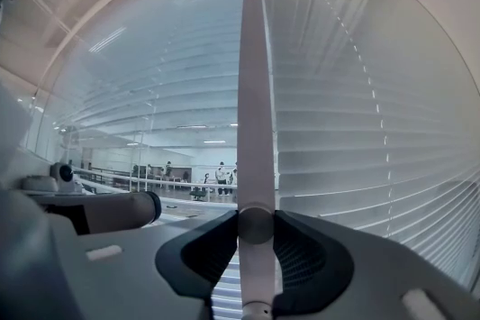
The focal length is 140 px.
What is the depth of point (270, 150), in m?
0.11
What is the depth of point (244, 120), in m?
0.11
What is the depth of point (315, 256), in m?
0.06
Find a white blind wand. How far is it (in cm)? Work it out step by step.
Position in the image: (255, 141)
Edge pixels: (238, 165), (273, 165)
Apparent size = 273 − 238 = 35 px
True size ≈ 2.9 cm
Depth = focal length × true size ÷ apparent size = 140 × 2.9 ÷ 35 = 11.6 cm
